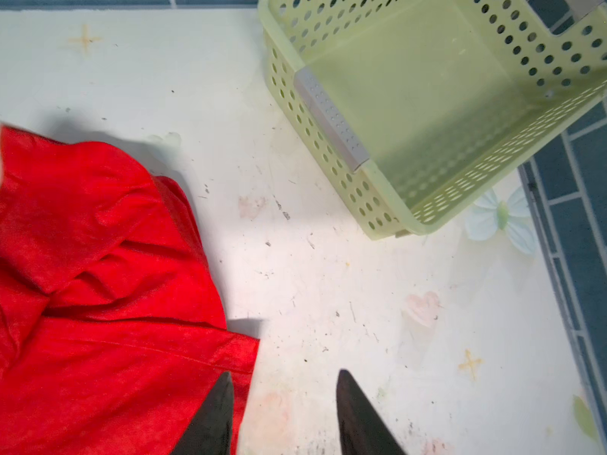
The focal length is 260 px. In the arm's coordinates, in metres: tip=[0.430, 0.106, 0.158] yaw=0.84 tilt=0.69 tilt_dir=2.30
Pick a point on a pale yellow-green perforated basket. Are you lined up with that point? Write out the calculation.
Pale yellow-green perforated basket: at (289, 98)
Spot straight below the gripper: (263, 330)
Error right in the image ≈ 0.020 m
Error up in the image ≈ 0.202 m
Image right, in the arm's axes = (cos(yaw), sin(yaw)) = (cos(0.84), sin(0.84)) = (0.667, 0.745)
Image up, in the arm's axes = (-sin(yaw), cos(yaw)) = (-0.745, 0.667)
Move = error right × image right + error up × image up = 0.020 × (0.667, 0.745) + 0.202 × (-0.745, 0.667) = (-0.137, 0.150) m
New position = tip + move = (0.430, 0.106) + (-0.137, 0.150) = (0.293, 0.256) m
Length of the move = √((-0.137)² + 0.150²) = 0.203 m
Lined up (within 0.02 m)? 0.203 ≥ 0.02, so no
